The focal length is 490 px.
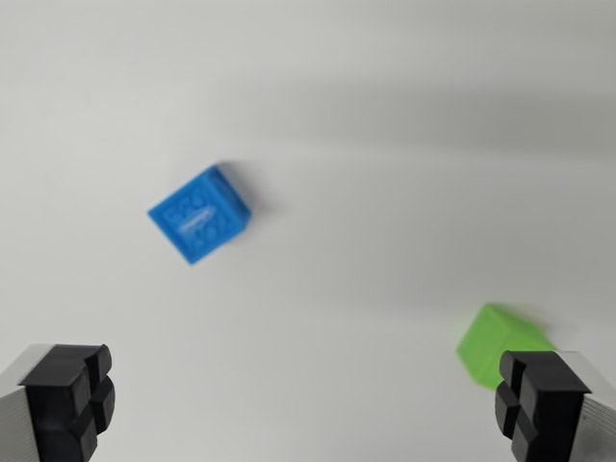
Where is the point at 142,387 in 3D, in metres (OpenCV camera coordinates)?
(-0.163, 0.147, 0.465)

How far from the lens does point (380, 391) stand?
0.47 meters

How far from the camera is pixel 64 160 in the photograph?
1.349 feet

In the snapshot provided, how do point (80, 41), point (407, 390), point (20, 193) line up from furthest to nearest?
point (407, 390)
point (20, 193)
point (80, 41)

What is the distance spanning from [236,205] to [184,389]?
19.6 centimetres

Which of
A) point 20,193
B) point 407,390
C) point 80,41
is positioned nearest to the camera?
point 80,41

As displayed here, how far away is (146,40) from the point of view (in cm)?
38.9

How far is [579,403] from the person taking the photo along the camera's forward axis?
94 mm

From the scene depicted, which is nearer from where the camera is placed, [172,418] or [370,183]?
[370,183]

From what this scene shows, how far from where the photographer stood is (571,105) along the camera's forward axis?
1.331ft

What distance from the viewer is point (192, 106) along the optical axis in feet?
1.32

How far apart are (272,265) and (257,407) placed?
14.5 cm

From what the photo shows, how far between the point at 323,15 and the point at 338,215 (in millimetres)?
161

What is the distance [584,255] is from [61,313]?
47.3cm

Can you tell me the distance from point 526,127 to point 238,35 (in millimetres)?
248

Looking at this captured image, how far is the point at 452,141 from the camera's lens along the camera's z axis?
411 millimetres

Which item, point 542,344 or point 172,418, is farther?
point 172,418

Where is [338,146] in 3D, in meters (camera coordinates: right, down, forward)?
(0.019, -0.072, 0.411)

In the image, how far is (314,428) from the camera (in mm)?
479

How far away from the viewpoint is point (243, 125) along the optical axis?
1.332ft

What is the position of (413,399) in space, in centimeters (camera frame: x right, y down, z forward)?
(9.5, 16.2, 47.2)

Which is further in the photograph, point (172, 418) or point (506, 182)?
point (172, 418)

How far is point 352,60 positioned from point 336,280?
189 mm
